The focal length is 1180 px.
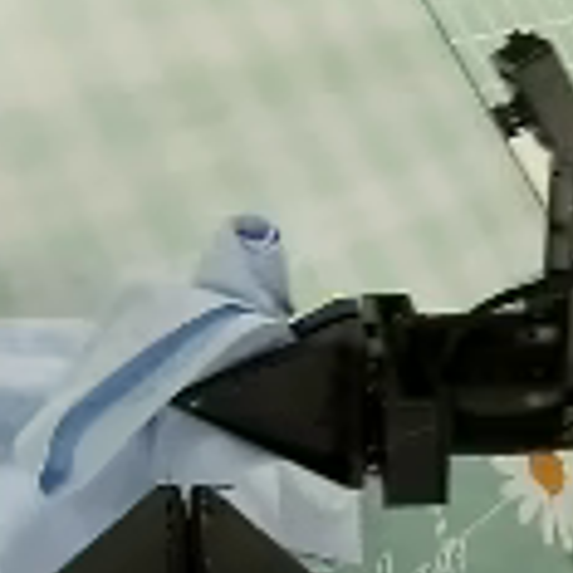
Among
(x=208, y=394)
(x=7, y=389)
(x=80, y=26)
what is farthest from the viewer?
(x=80, y=26)

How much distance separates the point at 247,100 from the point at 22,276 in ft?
0.812

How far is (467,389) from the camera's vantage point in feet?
1.541

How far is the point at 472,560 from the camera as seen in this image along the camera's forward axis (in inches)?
30.56

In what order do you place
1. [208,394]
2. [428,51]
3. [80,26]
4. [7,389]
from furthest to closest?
[428,51]
[80,26]
[7,389]
[208,394]

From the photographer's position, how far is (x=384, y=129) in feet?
2.979

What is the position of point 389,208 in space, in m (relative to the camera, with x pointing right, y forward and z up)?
(0.075, 0.872, 0.057)

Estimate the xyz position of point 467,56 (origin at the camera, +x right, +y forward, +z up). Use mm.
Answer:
(154, 1029, 196)

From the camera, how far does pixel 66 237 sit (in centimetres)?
67.2

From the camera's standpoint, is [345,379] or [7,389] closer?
[345,379]

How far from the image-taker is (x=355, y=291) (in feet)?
2.652

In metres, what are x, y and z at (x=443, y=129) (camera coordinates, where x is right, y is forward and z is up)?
(0.124, 0.959, 0.125)

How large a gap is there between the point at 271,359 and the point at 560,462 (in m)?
0.478

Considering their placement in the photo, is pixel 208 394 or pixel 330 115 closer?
pixel 208 394

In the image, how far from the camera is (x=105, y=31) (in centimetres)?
76.0

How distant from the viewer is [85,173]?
27.64 inches

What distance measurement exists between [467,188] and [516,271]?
7.6 centimetres

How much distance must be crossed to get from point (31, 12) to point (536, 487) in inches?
18.73

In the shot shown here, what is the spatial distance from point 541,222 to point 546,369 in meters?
0.544

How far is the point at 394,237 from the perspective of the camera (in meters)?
0.863

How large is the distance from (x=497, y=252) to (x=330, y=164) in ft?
0.559

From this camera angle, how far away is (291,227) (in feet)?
2.614

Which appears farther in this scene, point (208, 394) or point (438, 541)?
point (438, 541)
